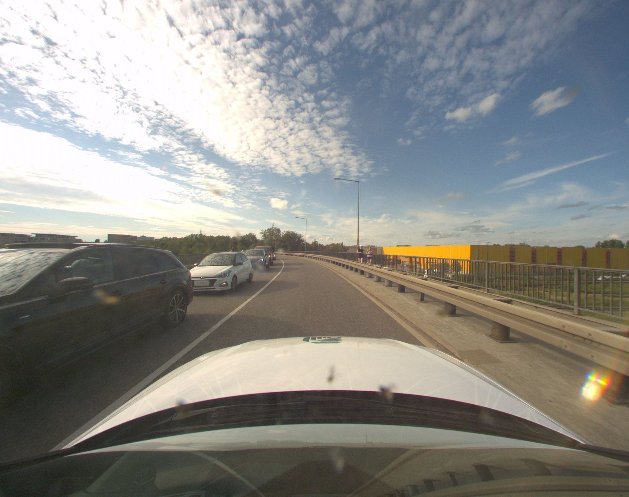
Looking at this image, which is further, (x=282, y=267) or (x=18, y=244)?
(x=282, y=267)

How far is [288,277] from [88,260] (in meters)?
8.77

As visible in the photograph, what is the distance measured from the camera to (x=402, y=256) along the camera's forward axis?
1398cm

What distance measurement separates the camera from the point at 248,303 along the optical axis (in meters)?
6.75

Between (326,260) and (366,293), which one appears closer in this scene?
(366,293)

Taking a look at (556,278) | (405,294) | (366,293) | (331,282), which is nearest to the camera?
(556,278)

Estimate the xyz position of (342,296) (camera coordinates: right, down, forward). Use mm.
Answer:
(758, 1566, 7490)

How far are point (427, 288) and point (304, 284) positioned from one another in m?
5.86

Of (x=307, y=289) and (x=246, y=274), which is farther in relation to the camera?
(x=246, y=274)

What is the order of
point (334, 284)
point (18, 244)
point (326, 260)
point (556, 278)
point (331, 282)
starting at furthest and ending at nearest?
point (326, 260) → point (331, 282) → point (334, 284) → point (556, 278) → point (18, 244)

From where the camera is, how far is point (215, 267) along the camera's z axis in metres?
8.79

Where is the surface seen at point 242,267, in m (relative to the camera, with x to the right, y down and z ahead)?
(-3.26, 0.86, 10.00)

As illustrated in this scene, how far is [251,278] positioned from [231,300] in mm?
4211

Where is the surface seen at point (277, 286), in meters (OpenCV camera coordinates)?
(-1.73, 1.64, 9.78)

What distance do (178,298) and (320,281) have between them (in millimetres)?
6734

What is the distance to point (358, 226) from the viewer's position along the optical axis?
24630mm

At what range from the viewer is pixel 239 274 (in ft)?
30.7

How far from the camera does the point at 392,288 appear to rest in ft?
27.2

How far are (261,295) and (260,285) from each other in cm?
251

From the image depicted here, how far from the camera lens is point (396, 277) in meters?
7.32

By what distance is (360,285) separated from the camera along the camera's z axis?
9567 mm

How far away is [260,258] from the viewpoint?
16562 millimetres

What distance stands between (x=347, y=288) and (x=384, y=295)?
203 cm
